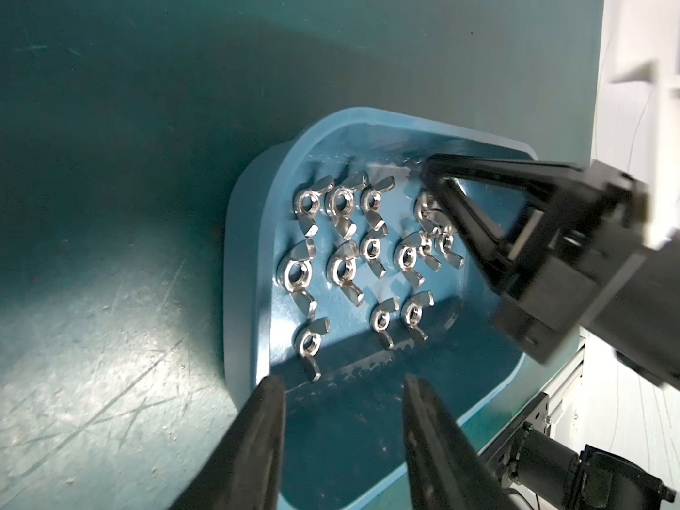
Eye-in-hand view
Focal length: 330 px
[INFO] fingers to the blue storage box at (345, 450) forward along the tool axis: 36 mm
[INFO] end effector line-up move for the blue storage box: 1 mm to the left, 90 mm down
